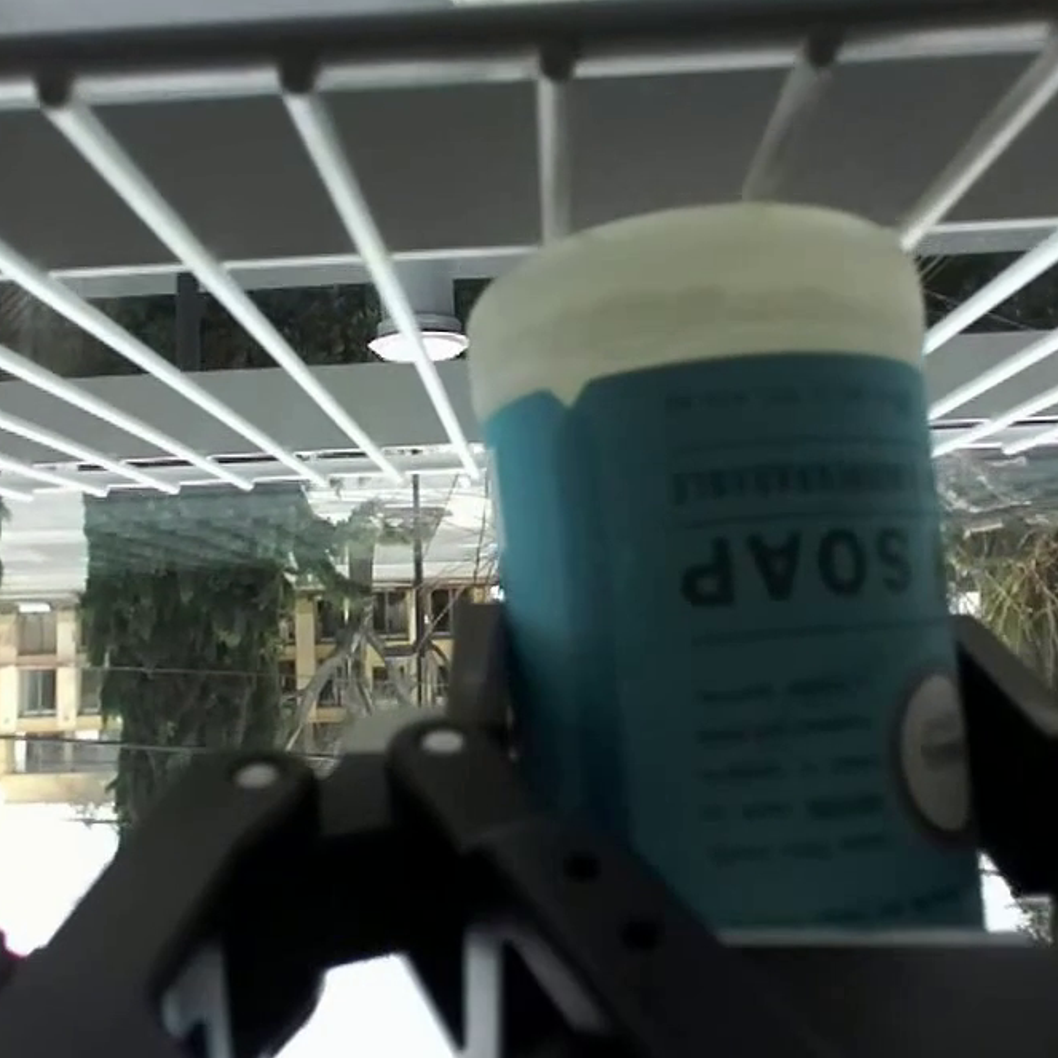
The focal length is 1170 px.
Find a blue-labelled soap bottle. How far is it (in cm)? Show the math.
Location: (742, 509)
Endpoints: (507, 601), (942, 557)
Span in pixels = √((942 - 507)² + (601 - 557)²) = 437 px
Real span ≈ 5.3 cm
Depth = focal length · real span / span in pixels = 1170 · 5.3 / 437 = 14.2 cm
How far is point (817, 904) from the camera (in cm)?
12.6
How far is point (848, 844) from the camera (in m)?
0.13
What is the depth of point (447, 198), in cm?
15.0
